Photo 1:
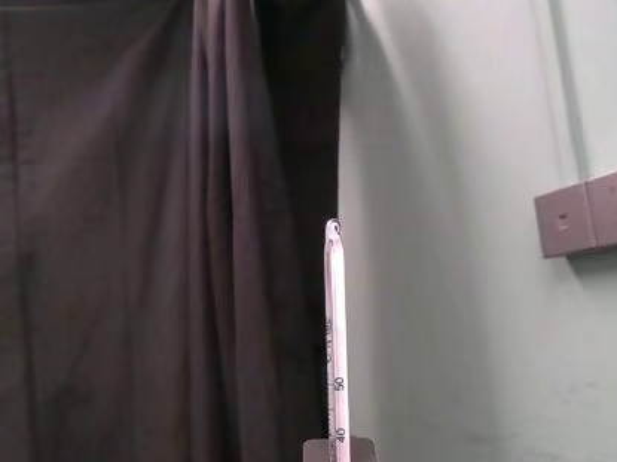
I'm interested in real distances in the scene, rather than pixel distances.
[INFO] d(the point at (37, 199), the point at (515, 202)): 0.889 m
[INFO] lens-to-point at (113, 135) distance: 1.204 m
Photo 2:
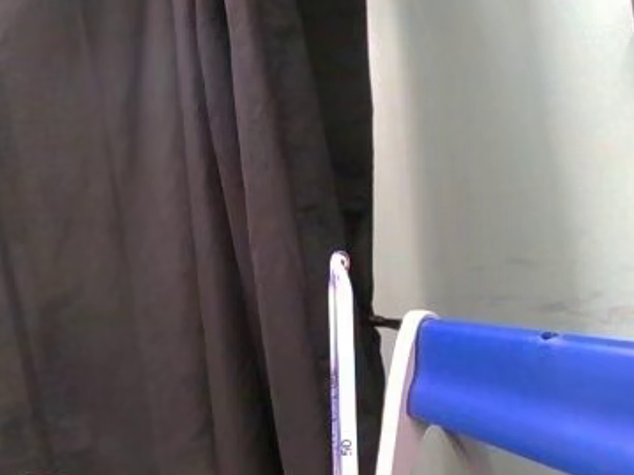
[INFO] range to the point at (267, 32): 0.905 m
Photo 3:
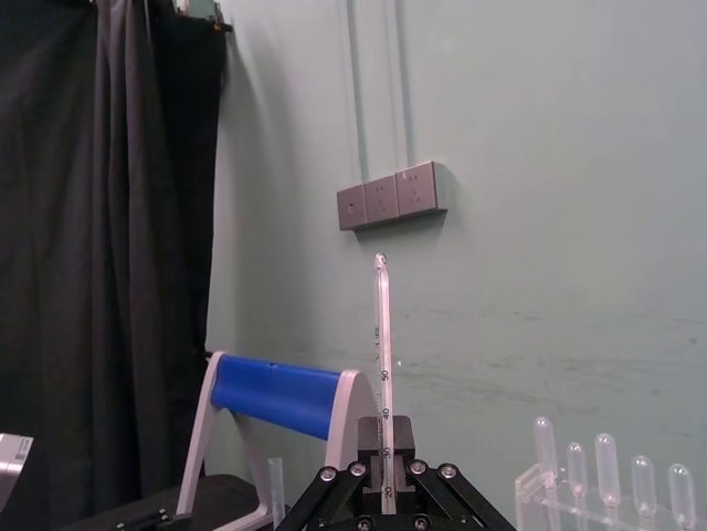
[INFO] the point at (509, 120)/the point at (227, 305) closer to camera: the point at (509, 120)
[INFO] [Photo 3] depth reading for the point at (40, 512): 1.031 m
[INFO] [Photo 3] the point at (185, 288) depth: 1.025 m
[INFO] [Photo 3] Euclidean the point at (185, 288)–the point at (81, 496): 0.563 m
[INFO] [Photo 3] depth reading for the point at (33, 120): 1.096 m
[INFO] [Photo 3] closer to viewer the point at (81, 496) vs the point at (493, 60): the point at (493, 60)
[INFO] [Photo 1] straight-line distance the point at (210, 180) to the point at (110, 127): 0.304 m
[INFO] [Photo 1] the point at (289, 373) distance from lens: 0.930 m
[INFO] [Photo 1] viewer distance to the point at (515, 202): 0.890 m
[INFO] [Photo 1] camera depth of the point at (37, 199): 1.153 m
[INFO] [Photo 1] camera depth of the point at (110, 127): 1.205 m
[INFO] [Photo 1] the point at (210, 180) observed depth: 1.051 m
